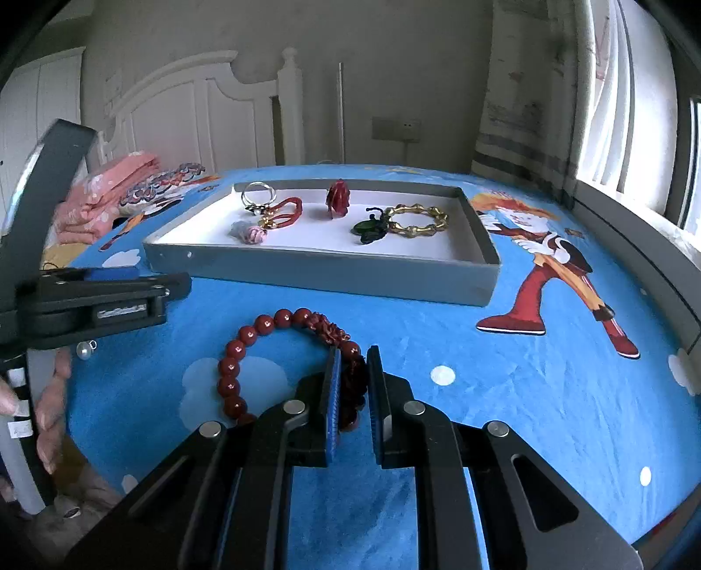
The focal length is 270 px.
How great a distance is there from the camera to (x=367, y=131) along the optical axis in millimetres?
867

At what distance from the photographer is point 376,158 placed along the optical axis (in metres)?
0.922

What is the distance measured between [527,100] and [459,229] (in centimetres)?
57.1

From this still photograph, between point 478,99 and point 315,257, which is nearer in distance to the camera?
point 315,257

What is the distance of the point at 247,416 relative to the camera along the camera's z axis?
0.105m

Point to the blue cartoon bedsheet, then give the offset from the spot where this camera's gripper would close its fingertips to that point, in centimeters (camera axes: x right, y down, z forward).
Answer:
(547, 395), offset (10.3, 1.9, -2.1)

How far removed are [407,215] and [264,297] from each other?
0.176 m

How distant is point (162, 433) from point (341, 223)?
0.236 metres

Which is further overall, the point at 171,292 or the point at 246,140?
the point at 246,140

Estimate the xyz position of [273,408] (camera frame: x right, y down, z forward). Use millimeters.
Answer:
(-24, 36, 74)

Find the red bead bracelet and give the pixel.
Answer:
(272, 347)

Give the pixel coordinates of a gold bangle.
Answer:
(416,222)

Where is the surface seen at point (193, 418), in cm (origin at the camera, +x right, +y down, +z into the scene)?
(-7.8, 6.2, 10.6)

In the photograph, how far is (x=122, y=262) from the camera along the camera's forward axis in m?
0.239

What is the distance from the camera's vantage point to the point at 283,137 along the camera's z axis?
89.5 cm

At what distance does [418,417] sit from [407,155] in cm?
99.6

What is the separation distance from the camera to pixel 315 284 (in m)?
0.179

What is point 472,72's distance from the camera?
63.4cm

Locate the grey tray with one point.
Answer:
(333, 274)

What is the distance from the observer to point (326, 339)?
14.0 centimetres

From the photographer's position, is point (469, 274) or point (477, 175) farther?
point (477, 175)
